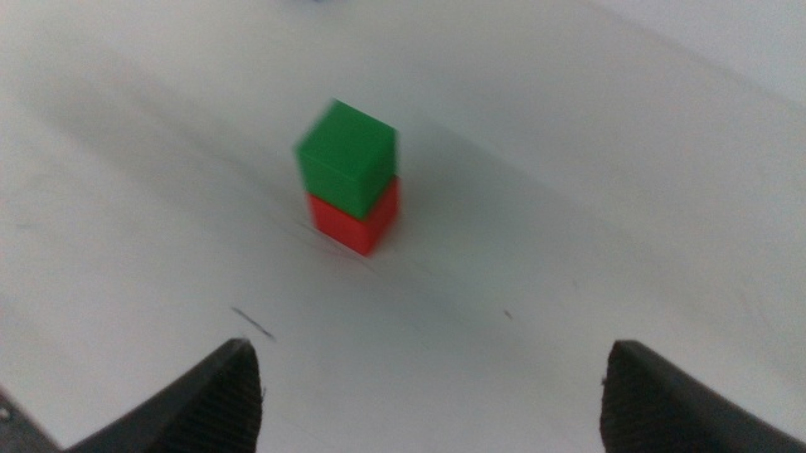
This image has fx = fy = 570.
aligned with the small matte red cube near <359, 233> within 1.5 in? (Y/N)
N
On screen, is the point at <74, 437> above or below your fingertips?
below
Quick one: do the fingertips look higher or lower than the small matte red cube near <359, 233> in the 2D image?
lower
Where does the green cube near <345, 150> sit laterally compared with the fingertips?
4.4 cm to the left
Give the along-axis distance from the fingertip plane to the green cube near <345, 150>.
27.2 cm
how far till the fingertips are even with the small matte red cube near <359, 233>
29.9 cm
